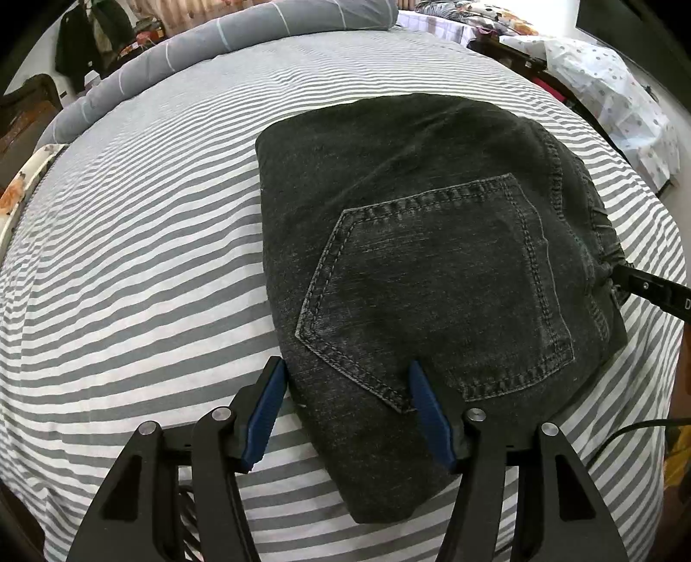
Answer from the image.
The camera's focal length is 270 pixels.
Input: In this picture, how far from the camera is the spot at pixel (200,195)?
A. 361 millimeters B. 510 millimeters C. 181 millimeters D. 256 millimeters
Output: C. 181 millimeters
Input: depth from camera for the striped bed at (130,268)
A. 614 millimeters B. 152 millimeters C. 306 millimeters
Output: B. 152 millimeters
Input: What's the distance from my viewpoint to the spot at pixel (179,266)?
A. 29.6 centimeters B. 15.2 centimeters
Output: B. 15.2 centimeters
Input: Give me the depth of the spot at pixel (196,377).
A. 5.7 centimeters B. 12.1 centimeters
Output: B. 12.1 centimeters
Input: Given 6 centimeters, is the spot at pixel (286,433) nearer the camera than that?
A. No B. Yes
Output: A. No
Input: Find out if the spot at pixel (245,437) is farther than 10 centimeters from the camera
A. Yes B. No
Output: B. No
